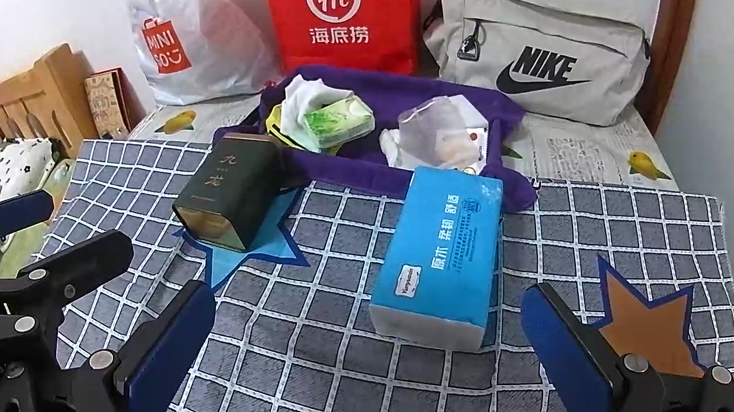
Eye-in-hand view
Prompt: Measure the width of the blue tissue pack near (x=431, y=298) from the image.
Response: About 8.6 cm.

